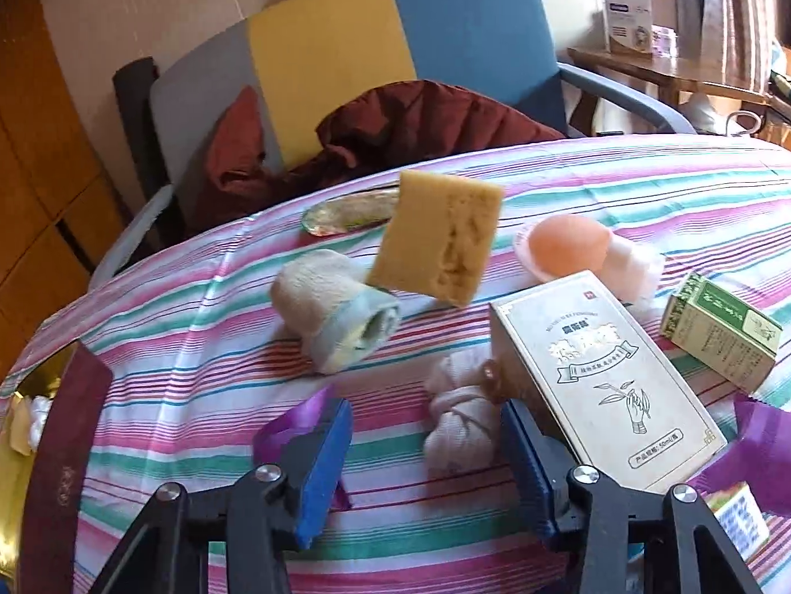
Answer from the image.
Input: narrower than 0.027m, the yellow sponge at (438, 239)?
Output: No
Input: Tell me the distance from the viewpoint to the striped cloth at (431, 559). (in m)
Output: Roughly 0.117m
Input: Compare the depth of the large beige box at (597, 384) and the small green box at (705, 319); which is closer to the camera?
Output: The large beige box
